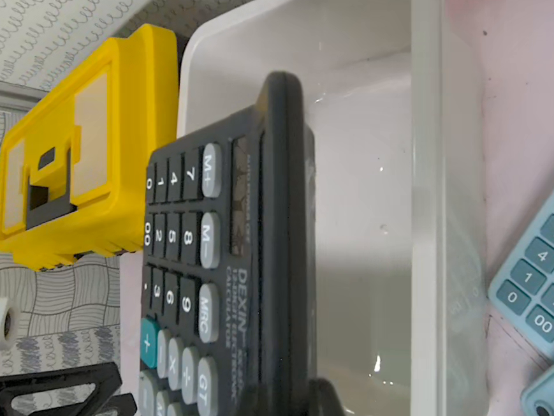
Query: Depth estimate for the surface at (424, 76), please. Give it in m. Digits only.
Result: 0.197
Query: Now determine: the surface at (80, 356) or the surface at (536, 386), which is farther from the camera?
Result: surface at (80, 356)
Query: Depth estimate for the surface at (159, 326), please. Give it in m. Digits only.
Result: 0.168
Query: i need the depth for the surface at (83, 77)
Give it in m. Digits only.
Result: 0.396
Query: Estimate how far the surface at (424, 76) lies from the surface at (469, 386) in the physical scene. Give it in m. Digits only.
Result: 0.181
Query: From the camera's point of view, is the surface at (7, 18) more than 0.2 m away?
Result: yes
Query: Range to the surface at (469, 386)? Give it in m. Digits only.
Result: 0.271
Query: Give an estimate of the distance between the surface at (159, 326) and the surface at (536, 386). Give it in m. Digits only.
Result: 0.241
